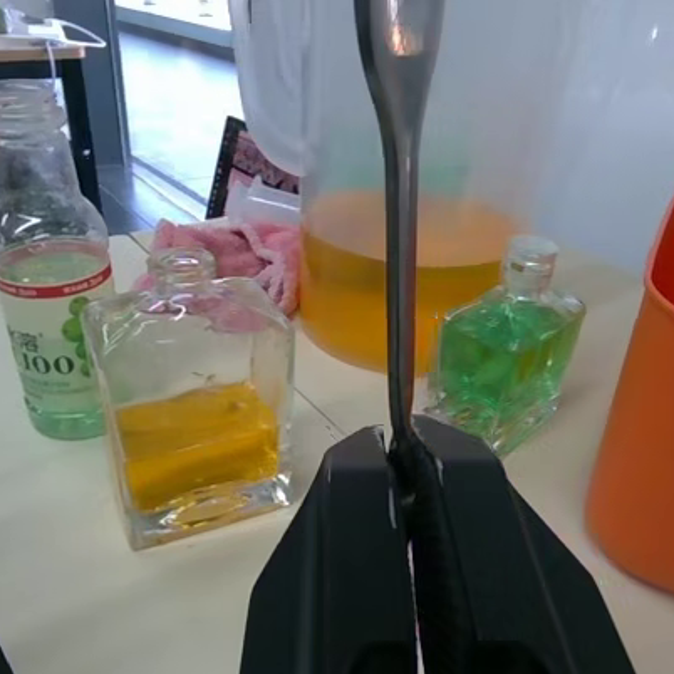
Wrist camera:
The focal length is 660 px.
Would shifting the small bottle located at x=508, y=351 a little to the left in the picture bring it closer to the square bottle located at x=193, y=409 there? Answer in JSON.
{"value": "yes"}
Looking from the camera, should the label 'the juice bottle located at x=42, y=334 is on the right of the small bottle located at x=508, y=351' be rejected? Answer in JSON.
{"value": "yes"}
If I'm looking into the lens and want the juice bottle located at x=42, y=334 moved next to the square bottle located at x=193, y=409, do I move it to my right or left? Answer in JSON.
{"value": "left"}
